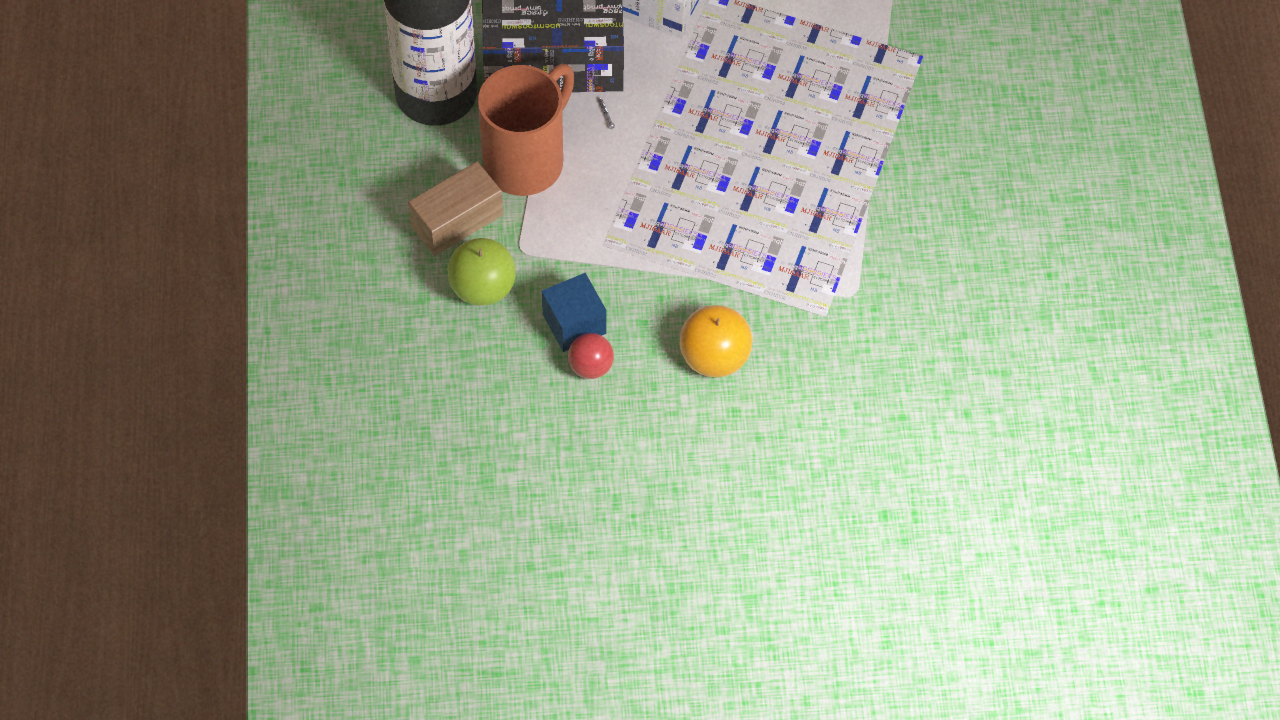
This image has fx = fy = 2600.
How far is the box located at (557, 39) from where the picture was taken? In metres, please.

2.34m.

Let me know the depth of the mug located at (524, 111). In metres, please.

2.35m.

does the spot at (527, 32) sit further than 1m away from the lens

Yep.

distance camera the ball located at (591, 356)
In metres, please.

2.23m.

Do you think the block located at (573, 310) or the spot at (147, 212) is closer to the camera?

The block located at (573, 310).

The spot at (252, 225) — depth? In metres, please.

2.33m.

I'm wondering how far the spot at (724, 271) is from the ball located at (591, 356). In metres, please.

0.16m.

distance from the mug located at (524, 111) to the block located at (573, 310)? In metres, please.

0.22m.

